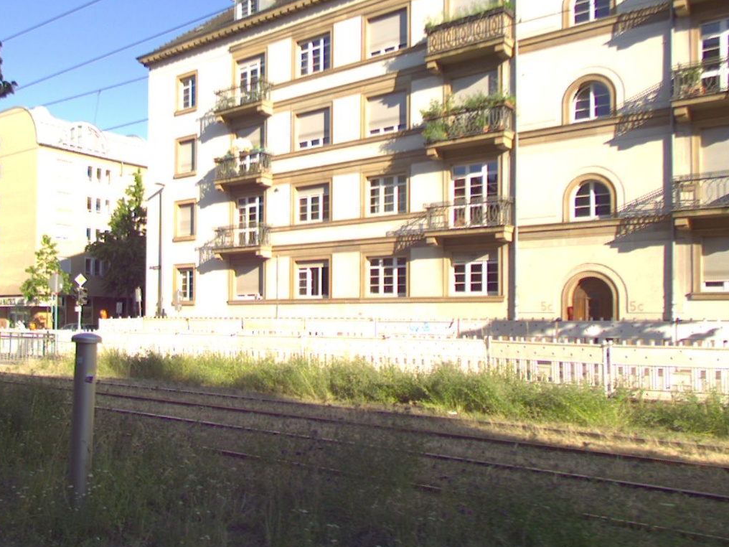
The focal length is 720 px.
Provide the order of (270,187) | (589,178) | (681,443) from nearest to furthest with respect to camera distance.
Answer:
(681,443), (589,178), (270,187)

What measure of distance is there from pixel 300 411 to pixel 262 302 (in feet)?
65.6

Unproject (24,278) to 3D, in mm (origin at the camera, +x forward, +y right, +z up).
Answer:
(56455, -28576, -299)

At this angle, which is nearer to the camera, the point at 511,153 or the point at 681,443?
the point at 681,443

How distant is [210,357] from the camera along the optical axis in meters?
18.3

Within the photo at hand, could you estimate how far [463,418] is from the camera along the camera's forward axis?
12069mm

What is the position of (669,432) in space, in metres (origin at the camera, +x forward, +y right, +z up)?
(11.42, 4.37, -2.28)

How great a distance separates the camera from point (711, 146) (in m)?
23.4

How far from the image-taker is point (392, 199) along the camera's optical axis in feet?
95.1

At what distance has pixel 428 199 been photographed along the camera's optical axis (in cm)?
2796

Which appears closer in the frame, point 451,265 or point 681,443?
point 681,443

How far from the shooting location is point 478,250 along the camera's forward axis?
26.8 meters

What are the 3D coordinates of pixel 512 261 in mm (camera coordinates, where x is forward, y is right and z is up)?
(26109, 4968, 371)

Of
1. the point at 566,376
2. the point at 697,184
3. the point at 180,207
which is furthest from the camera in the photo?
the point at 180,207

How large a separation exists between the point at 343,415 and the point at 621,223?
599 inches

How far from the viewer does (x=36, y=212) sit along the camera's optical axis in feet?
184

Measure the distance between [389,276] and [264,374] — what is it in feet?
58.6

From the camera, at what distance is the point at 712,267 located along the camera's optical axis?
23197mm

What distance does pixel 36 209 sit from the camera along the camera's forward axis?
56093 mm

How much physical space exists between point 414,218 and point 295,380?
15.0 meters

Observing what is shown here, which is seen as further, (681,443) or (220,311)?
(220,311)

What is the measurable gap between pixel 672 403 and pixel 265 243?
21.6 meters

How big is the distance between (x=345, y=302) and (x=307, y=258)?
105 inches
